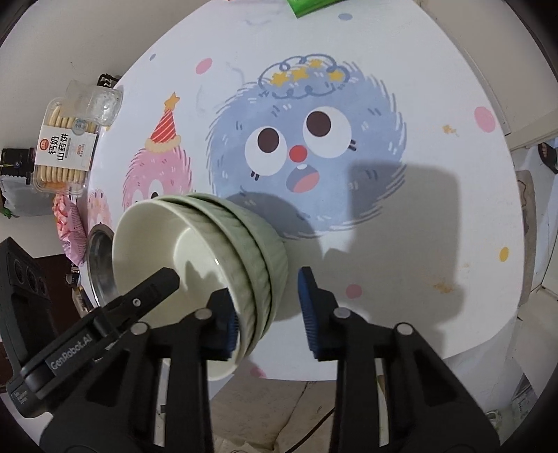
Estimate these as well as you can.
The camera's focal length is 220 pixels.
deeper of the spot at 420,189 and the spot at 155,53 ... the spot at 155,53
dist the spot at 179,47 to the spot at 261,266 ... 0.33 m
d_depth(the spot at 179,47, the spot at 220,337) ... 0.15 m
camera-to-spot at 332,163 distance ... 0.16 m
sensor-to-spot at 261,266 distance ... 0.11 m
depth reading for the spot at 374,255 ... 0.15 m
